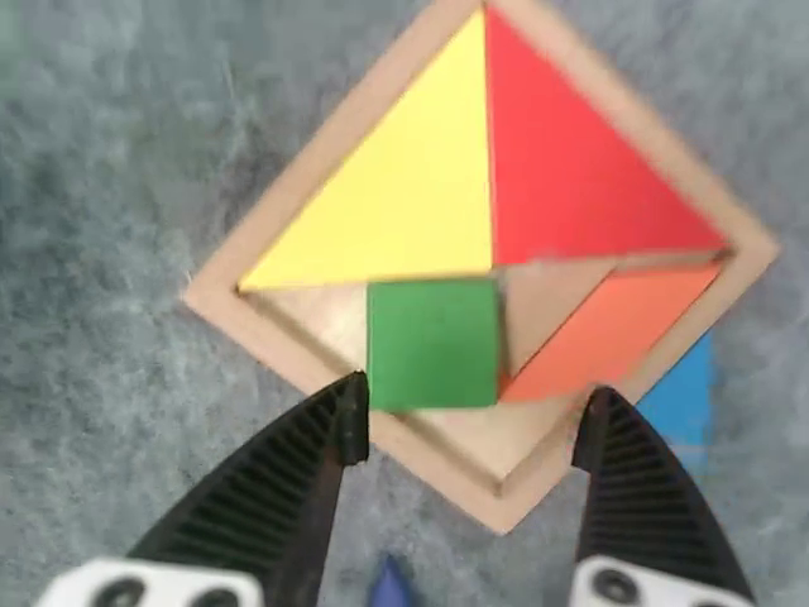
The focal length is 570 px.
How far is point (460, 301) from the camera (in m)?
0.17
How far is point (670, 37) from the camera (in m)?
0.17
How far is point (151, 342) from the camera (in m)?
0.16
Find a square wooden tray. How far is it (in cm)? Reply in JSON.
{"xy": [493, 460], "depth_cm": 17.9}
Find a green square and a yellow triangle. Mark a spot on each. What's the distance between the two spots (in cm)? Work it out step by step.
Green square: at (434, 329), depth ≈ 16.5 cm
Yellow triangle: at (402, 211), depth ≈ 16.0 cm
Offset across the image ≈ 3.5 cm
Depth offset = 16.5 - 16.0 = 0.5 cm
Distance = sqrt(offset across the image^2 + depth offset^2) = sqrt(3.5^2 + 0.5^2) = 3.5 cm
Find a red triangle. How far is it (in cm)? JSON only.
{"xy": [577, 195], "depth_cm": 16.4}
